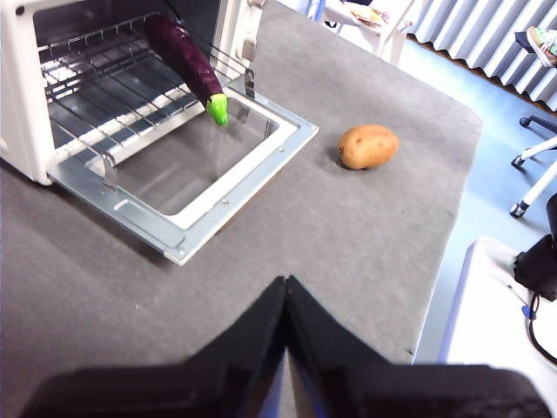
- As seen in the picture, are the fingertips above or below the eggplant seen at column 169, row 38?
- below
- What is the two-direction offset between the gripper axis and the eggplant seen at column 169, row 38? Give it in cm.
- 13.3 cm to the left and 9.5 cm up
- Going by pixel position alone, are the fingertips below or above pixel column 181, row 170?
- below
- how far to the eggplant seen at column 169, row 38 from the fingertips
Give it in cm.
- 42.2 cm
